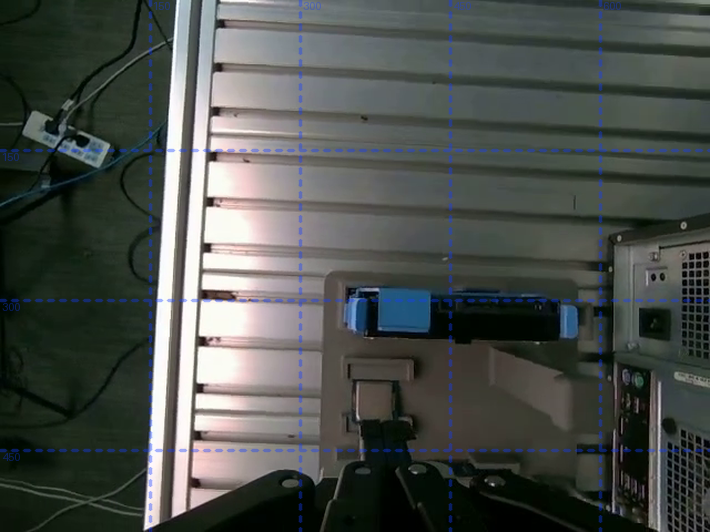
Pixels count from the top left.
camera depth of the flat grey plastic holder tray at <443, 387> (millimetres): 367
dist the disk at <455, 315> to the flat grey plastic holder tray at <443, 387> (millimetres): 164
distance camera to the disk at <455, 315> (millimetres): 223
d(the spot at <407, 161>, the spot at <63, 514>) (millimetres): 1320
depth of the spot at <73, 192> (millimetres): 1167
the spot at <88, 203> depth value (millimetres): 1166
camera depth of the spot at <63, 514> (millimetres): 1136
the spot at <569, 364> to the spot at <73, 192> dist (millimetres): 1257
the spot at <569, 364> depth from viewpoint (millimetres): 374
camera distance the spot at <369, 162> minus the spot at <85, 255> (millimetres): -776
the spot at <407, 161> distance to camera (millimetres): 383
